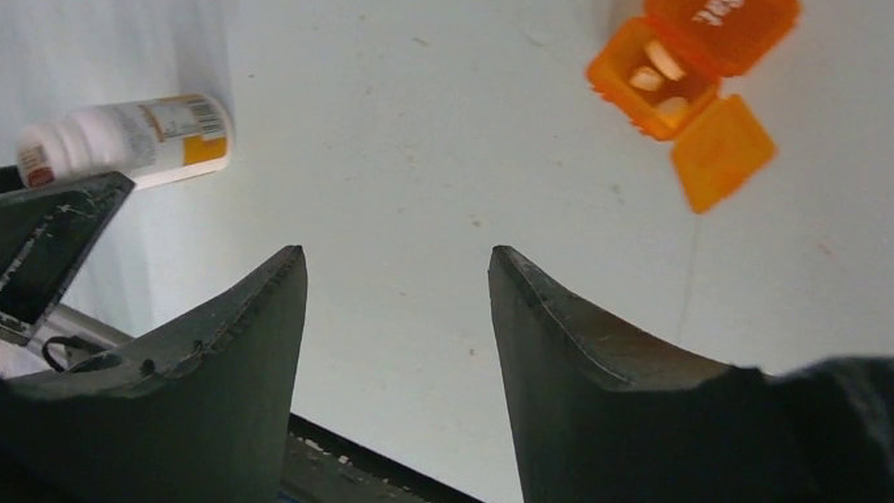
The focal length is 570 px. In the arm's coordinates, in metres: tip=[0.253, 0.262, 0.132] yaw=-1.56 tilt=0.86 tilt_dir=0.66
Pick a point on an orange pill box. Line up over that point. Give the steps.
Orange pill box: pixel (721, 11)
Where the gripper would land: (555, 183)
Offset right in the picture ≈ 0.058 m
Offset up in the picture ≈ 0.066 m
Picture right, in the arm's axes = (cos(yaw), sin(yaw)) = (cos(-1.56), sin(-1.56)) = (0.011, -1.000)
Picture up, in the arm's axes = (-sin(yaw), cos(yaw)) = (1.000, 0.011)
Move = offset right × picture right + offset up × picture up = 0.058 × (0.011, -1.000) + 0.066 × (1.000, 0.011) = (0.067, -0.057) m
Target = tip + move = (0.253, 0.262) + (0.067, -0.057) = (0.320, 0.205) m
Length of the move = √(0.067² + (-0.057)²) = 0.088 m
Already lined up (within 0.02 m)? 0.088 ≥ 0.02, so no
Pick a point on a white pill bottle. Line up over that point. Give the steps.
White pill bottle: pixel (160, 139)
Where the gripper would land: (555, 183)
Offset right in the picture ≈ -0.197 m
Offset up in the picture ≈ 0.010 m
Picture right, in the arm's axes = (cos(yaw), sin(yaw)) = (cos(-1.56), sin(-1.56)) = (0.011, -1.000)
Picture up, in the arm's axes = (-sin(yaw), cos(yaw)) = (1.000, 0.011)
Move = offset right × picture right + offset up × picture up = -0.197 × (0.011, -1.000) + 0.010 × (1.000, 0.011) = (0.008, 0.197) m
Target = tip + move = (0.253, 0.262) + (0.008, 0.197) = (0.261, 0.459) m
Length of the move = √(0.008² + 0.197²) = 0.197 m
Already lined up (within 0.02 m)? 0.197 ≥ 0.02, so no
